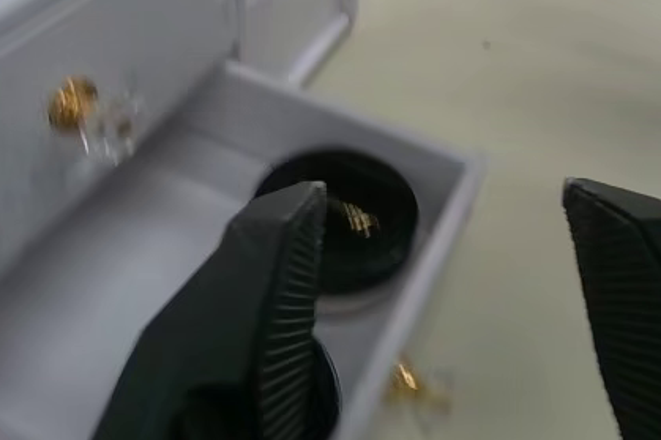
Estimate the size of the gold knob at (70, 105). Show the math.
Physical span ≈ 1.4 cm
Edges: (54, 128), (89, 79)
Span in pixels = √((89 - 54)² + (128 - 79)²) = 60 px
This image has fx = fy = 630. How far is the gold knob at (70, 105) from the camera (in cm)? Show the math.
Distance from the camera = focal length × physical span / span in pixels = 630 × 1.4 / 60 = 14.7 cm
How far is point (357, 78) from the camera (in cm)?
31.7
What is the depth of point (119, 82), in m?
0.161
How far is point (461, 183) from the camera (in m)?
0.200
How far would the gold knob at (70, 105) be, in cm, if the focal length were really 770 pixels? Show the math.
Distance from the camera = focal length × physical span / span in pixels = 770 × 1.4 / 60 = 18.0 cm
